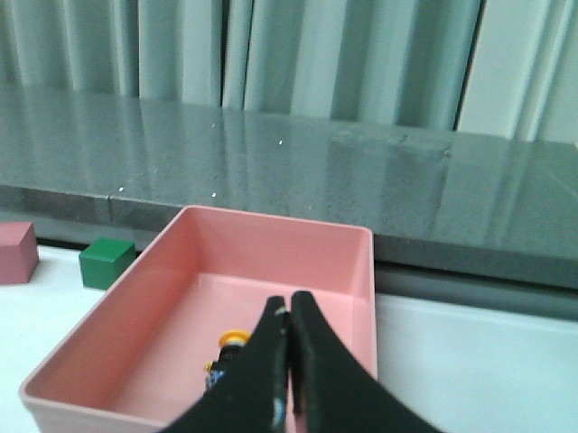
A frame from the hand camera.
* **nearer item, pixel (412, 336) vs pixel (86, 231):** pixel (412, 336)
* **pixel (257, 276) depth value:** 0.596 meters
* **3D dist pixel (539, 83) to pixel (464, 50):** 0.181 meters
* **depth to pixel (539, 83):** 1.011 meters
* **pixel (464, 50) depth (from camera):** 1.041 meters
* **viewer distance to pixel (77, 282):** 0.572 meters
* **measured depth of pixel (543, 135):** 1.063 meters
